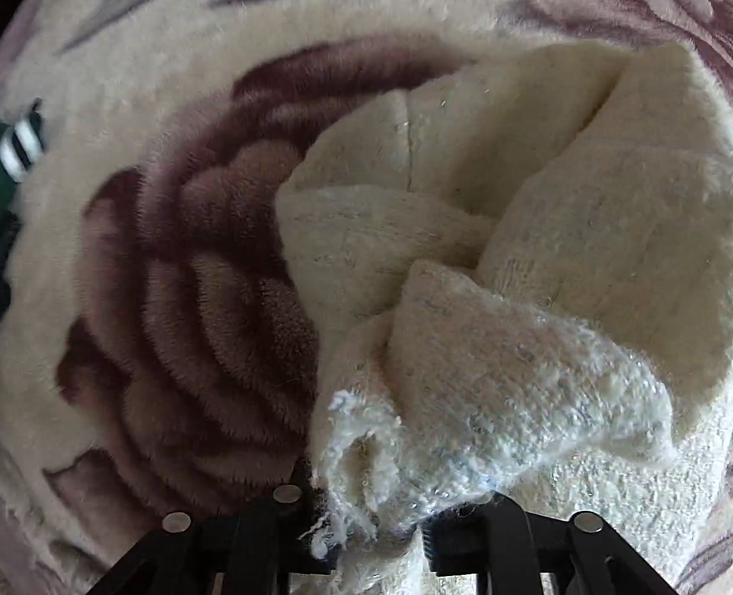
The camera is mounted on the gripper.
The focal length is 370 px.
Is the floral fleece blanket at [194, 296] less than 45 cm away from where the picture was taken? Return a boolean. True
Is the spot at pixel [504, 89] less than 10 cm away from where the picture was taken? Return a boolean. False
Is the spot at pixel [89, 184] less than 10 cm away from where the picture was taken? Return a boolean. False
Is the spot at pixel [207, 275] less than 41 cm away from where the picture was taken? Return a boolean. True
